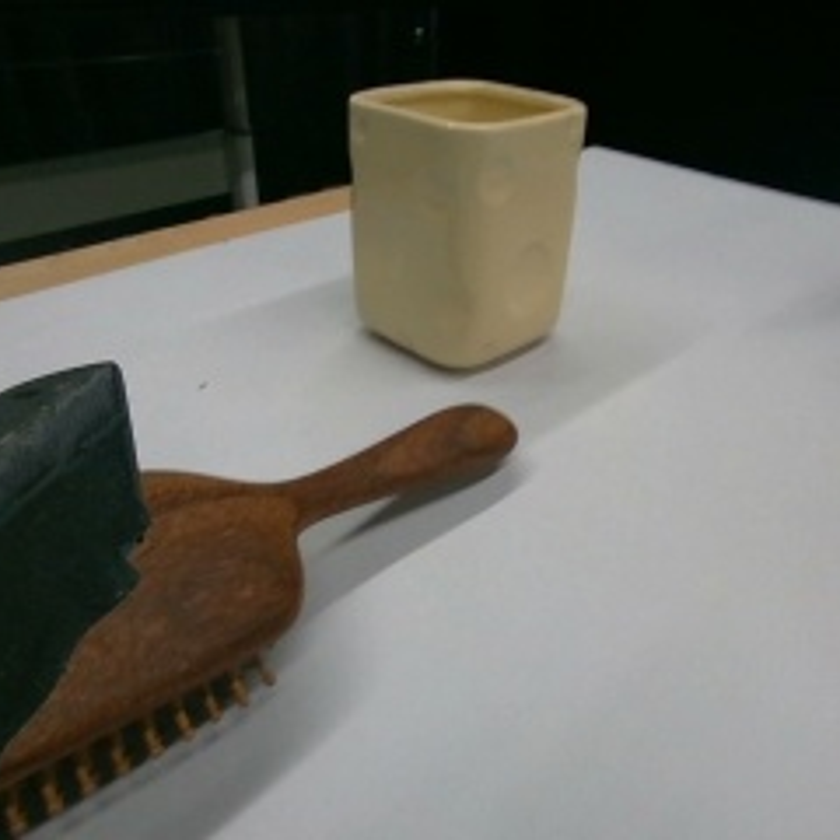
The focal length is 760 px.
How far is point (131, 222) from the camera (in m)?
1.845
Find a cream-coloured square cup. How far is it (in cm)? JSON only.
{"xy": [463, 145], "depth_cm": 28.9}
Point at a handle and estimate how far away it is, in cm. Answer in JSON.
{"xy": [460, 442], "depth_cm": 26.6}
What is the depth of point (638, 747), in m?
0.196
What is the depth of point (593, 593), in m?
0.241
